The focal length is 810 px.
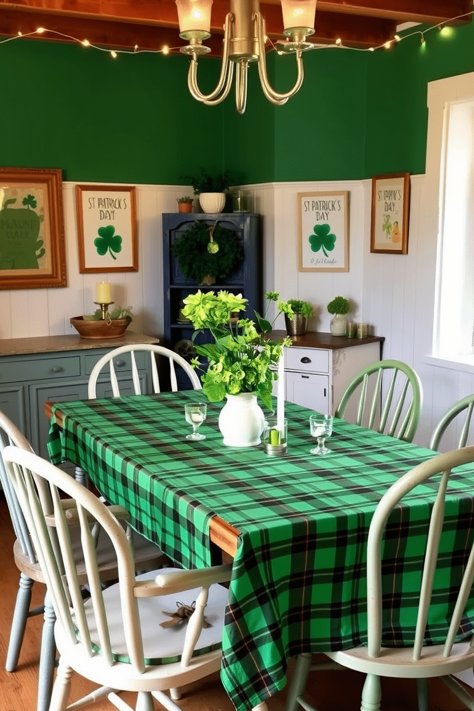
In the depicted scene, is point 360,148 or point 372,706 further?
point 360,148

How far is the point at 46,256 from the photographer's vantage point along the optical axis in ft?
15.9

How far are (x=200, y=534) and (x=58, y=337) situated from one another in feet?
10.1

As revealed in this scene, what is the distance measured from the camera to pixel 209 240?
4919mm

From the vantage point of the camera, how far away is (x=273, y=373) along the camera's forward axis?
2570 mm

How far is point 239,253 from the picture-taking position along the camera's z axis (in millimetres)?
4926

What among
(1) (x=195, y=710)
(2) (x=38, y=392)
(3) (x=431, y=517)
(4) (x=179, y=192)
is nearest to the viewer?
(3) (x=431, y=517)

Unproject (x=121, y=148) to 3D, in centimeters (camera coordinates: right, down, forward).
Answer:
(-72, -128, 503)

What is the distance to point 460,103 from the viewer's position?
160 inches

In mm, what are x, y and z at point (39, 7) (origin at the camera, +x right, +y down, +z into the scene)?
(-883, -1551, 3626)

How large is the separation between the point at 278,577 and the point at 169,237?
347 centimetres

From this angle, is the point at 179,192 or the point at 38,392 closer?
the point at 38,392

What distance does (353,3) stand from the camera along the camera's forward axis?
12.0 ft

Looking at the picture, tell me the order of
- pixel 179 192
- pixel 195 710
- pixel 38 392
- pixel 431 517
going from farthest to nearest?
1. pixel 179 192
2. pixel 38 392
3. pixel 195 710
4. pixel 431 517

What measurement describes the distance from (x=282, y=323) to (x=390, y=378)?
2.63 ft

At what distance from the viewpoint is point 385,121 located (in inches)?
181

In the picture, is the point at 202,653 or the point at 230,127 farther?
the point at 230,127

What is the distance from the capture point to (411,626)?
1.92 metres

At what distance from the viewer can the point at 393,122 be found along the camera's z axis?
4.53 metres

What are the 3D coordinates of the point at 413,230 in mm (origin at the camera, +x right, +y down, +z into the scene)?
(961, -680, 4406)

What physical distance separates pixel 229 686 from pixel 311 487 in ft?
1.80

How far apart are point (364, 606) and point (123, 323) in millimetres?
3072

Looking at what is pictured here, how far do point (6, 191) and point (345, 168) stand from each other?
78.4 inches
